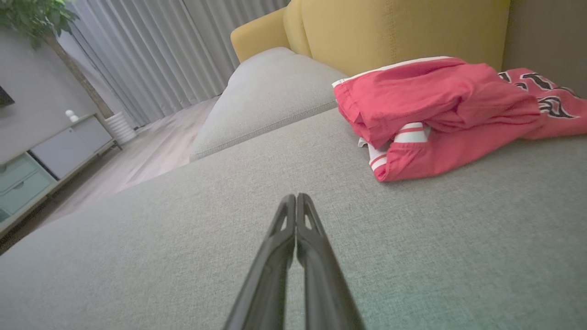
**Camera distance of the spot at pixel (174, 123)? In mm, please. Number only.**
2926

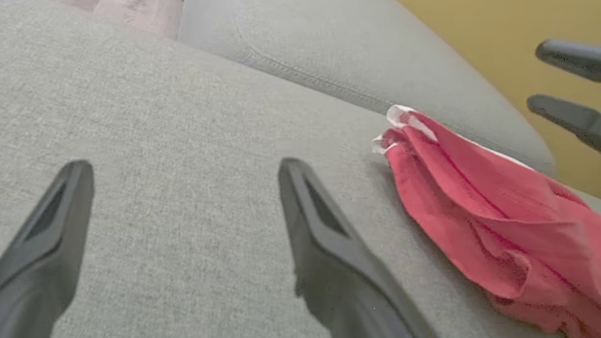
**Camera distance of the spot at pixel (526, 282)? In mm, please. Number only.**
256

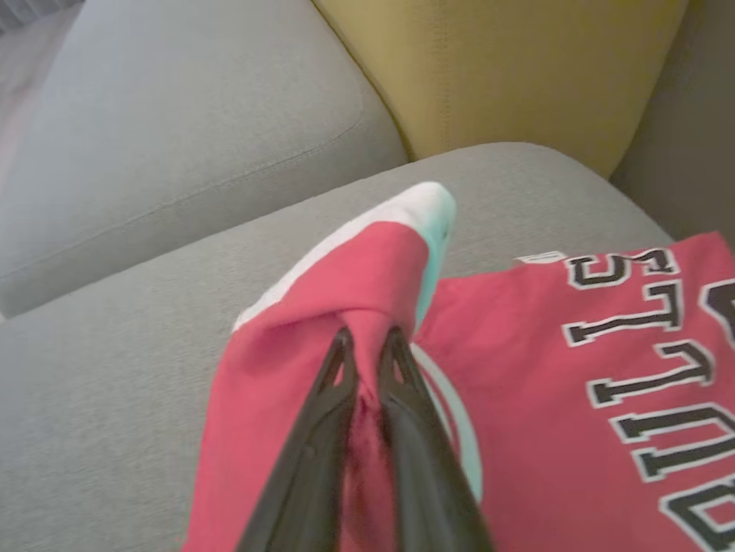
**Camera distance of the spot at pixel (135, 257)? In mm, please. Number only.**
435

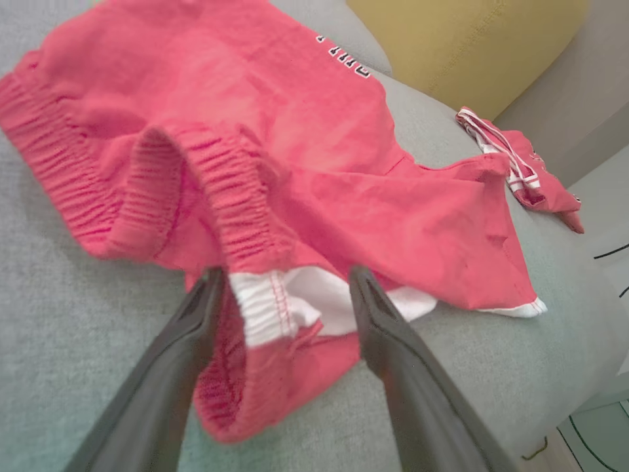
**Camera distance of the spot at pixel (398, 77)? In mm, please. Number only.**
793

